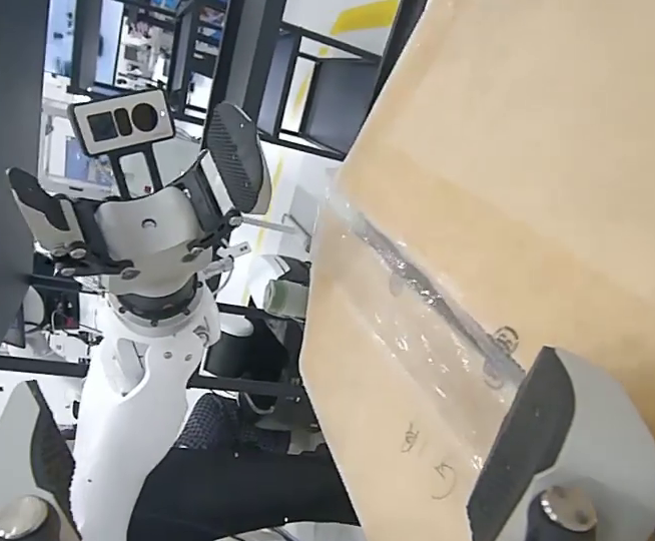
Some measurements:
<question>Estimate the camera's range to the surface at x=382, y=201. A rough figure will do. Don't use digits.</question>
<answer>Nine inches.</answer>
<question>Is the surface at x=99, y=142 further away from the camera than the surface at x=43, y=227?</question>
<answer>Yep.</answer>
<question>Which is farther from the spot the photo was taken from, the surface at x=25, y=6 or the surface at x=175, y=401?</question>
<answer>The surface at x=25, y=6.</answer>
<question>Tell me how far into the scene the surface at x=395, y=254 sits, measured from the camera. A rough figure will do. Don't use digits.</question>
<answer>Nine inches.</answer>
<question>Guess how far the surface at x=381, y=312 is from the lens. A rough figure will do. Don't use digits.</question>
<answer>Nine inches.</answer>
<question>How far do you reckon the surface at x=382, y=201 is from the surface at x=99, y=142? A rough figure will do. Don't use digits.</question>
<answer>Eight inches.</answer>
